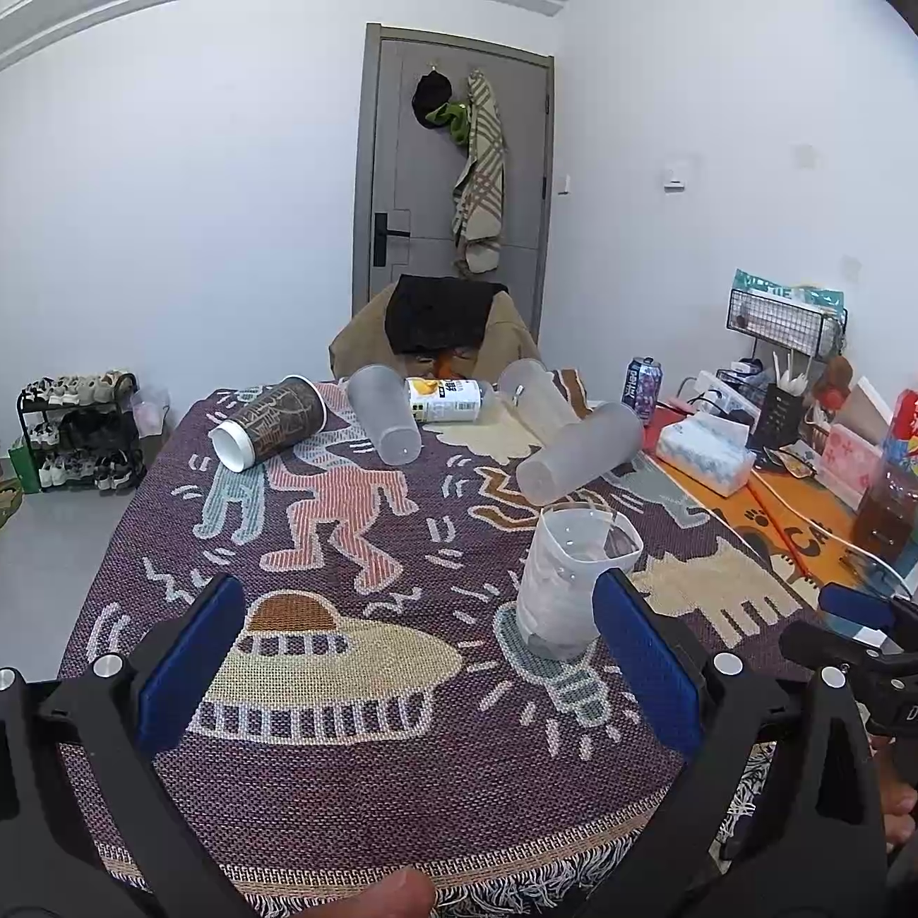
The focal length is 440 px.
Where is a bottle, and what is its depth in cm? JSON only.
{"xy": [445, 401], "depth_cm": 62.3}
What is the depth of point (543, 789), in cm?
19.1
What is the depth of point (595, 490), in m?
0.499
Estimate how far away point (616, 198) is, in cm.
129.3
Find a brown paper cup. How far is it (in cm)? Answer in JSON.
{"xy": [269, 431], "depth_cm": 49.7}
